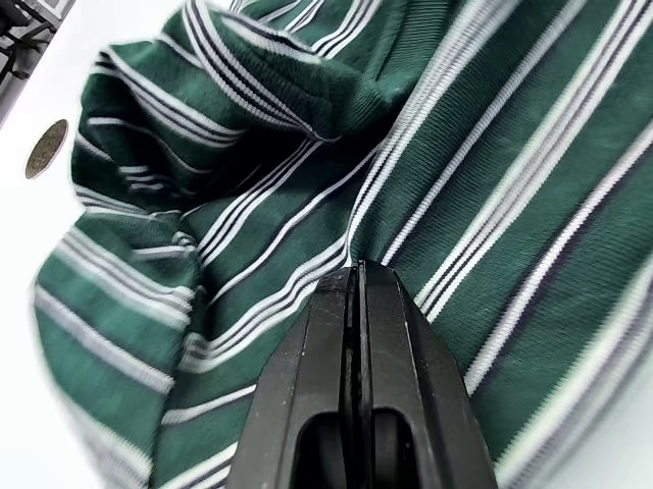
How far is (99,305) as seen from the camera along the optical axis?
0.396 ft

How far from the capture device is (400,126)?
3.83 inches

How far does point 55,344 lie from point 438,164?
0.16 m

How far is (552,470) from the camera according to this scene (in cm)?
7.2

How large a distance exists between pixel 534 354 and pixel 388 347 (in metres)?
0.04

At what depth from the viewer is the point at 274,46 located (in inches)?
3.57

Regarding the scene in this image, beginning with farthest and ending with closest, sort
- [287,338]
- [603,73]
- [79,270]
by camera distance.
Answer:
[79,270] → [603,73] → [287,338]

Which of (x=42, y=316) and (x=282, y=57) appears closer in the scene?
(x=282, y=57)

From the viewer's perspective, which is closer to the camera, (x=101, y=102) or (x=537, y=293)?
(x=537, y=293)

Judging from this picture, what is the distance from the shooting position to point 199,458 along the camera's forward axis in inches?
3.77

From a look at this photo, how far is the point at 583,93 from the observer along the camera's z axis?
91 mm

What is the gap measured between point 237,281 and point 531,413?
10.4 centimetres

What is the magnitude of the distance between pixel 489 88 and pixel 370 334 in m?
0.08

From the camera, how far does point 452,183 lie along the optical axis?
0.10 meters

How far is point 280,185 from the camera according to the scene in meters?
0.12

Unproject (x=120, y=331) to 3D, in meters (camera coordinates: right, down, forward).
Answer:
(-0.080, 0.026, 0.116)

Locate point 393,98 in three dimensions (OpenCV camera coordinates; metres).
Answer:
(0.019, -0.054, 0.102)

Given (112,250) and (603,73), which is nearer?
(603,73)

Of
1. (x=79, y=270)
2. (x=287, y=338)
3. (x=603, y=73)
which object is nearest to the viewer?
(x=287, y=338)

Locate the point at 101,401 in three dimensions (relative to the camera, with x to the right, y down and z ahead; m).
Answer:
(-0.083, 0.050, 0.110)

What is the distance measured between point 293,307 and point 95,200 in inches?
4.08

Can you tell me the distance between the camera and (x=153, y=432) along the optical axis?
0.10 metres

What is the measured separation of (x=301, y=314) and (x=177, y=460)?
73mm
